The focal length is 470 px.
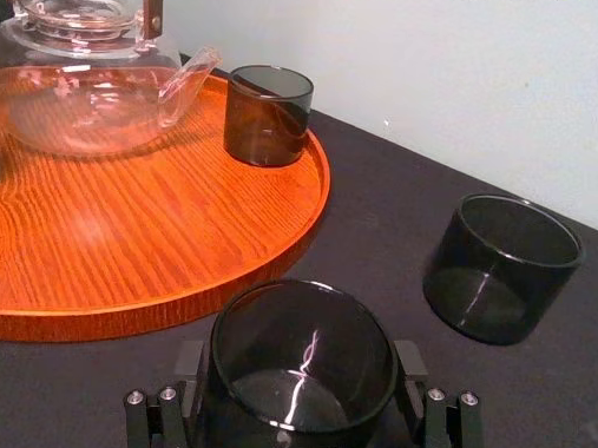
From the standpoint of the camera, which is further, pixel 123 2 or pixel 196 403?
pixel 123 2

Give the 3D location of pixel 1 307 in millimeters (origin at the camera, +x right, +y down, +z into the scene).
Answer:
(-144, 40, 218)

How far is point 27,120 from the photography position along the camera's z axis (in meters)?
0.305

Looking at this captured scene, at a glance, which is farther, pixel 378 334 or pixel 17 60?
pixel 17 60

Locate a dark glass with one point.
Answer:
(304,351)

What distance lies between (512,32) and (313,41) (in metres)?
0.190

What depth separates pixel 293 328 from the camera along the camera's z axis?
0.628 ft

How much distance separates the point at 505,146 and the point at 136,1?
0.496 m

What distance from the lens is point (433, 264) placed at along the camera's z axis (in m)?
0.280

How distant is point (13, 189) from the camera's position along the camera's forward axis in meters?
0.292

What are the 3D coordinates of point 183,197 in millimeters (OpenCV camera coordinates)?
(-80, -18, 318)

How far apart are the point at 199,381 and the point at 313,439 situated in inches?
1.73

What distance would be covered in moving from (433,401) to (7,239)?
0.777ft

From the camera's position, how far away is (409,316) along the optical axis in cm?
26.6

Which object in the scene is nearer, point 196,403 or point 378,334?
point 196,403

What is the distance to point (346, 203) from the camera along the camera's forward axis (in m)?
0.353

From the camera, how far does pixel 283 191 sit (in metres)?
0.343

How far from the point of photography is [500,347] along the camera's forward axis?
0.848 feet
